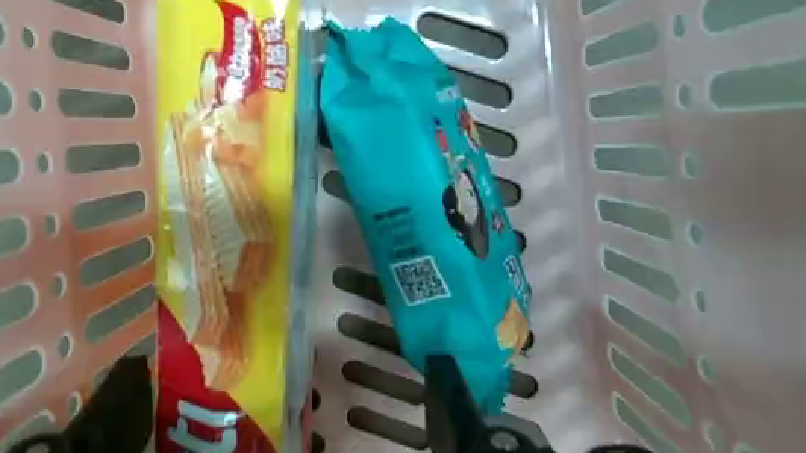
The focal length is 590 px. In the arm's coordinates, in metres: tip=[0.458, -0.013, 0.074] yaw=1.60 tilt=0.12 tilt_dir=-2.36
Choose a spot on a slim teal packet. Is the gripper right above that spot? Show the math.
Slim teal packet: at (418, 208)
Going straight down, the gripper lands at: (291, 368)
Error right in the picture ≈ 0.035 m
Error up in the picture ≈ 0.040 m
Picture right, in the arm's axes = (cos(yaw), sin(yaw)) = (cos(1.60), sin(1.60)) = (-0.029, 1.000)
Picture up, in the arm's axes = (-sin(yaw), cos(yaw)) = (-1.000, -0.029)
Move = error right × picture right + error up × picture up = 0.035 × (-0.029, 1.000) + 0.040 × (-1.000, -0.029) = (-0.041, 0.034) m
New position = tip + move = (0.458, -0.013) + (-0.041, 0.034) = (0.417, 0.021) m
Distance to move = √((-0.041)² + 0.034²) = 0.053 m
Lined up (within 0.02 m)? 0.053 ≥ 0.02, so no
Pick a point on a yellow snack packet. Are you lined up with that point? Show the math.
Yellow snack packet: at (232, 193)
Going straight down, the gripper lands at: (291, 368)
Error right in the picture ≈ -0.008 m
Error up in the picture ≈ 0.049 m
Picture right, in the arm's axes = (cos(yaw), sin(yaw)) = (cos(1.60), sin(1.60)) = (-0.029, 1.000)
Picture up, in the arm's axes = (-sin(yaw), cos(yaw)) = (-1.000, -0.029)
Move = error right × picture right + error up × picture up = -0.008 × (-0.029, 1.000) + 0.049 × (-1.000, -0.029) = (-0.049, -0.009) m
New position = tip + move = (0.458, -0.013) + (-0.049, -0.009) = (0.409, -0.022) m
Distance to move = √((-0.049)² + (-0.009)²) = 0.050 m
Lined up (within 0.02 m)? 0.050 ≥ 0.02, so no
